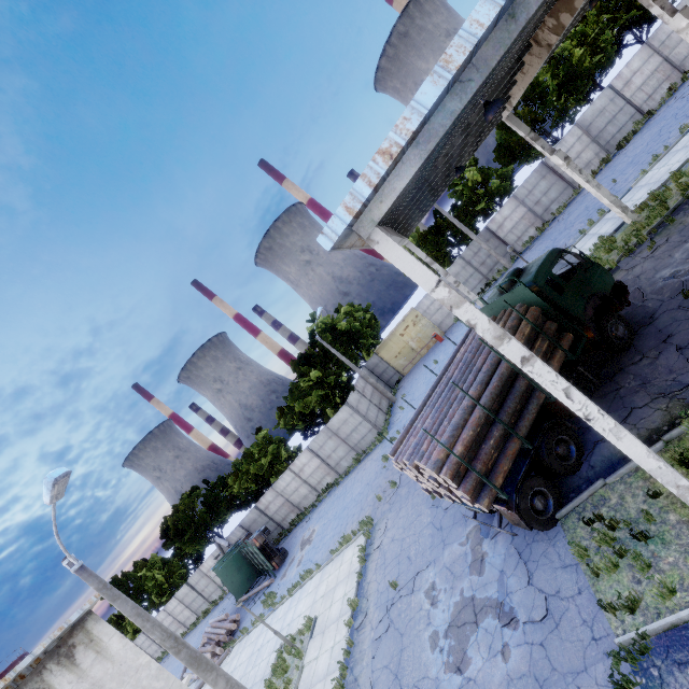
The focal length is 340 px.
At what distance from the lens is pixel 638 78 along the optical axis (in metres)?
24.4

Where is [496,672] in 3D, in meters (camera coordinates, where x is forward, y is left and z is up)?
(7.31, -3.23, -6.96)

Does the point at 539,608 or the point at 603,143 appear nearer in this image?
the point at 539,608

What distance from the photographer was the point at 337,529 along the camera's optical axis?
2097cm

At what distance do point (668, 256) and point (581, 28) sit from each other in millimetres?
25078

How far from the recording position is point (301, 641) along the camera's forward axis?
1499cm

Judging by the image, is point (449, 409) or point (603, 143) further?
point (603, 143)

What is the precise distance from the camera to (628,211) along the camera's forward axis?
15.6 metres

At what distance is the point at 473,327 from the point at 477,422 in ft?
11.6

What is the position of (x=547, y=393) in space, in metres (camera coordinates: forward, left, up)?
(8.99, -5.30, -1.28)

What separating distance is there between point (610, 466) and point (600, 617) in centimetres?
333

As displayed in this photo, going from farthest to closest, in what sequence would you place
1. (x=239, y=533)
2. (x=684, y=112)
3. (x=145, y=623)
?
(x=239, y=533) → (x=684, y=112) → (x=145, y=623)

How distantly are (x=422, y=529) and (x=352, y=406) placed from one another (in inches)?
550

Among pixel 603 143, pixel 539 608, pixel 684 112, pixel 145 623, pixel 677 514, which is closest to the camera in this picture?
pixel 677 514

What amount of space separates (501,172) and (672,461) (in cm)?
2961

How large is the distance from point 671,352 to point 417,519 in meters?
10.3

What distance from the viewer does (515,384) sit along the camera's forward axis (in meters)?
9.07

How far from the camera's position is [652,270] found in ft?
40.1

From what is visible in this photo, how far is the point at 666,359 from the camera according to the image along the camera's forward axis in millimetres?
8961

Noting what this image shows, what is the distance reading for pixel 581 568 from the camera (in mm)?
7293

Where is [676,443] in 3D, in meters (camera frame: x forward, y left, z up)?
(7.43, -7.16, -2.12)

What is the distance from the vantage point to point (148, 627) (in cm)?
880

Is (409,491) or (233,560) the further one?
(233,560)
